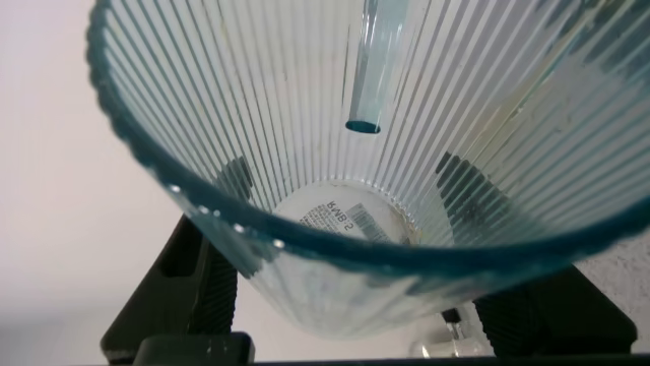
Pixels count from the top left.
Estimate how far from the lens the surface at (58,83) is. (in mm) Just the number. 274
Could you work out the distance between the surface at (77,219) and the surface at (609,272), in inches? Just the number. 20.5
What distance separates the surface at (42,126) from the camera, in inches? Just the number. 11.2
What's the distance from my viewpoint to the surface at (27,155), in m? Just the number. 0.290
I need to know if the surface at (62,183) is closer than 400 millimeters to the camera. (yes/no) Yes.
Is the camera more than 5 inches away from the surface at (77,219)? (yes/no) Yes.
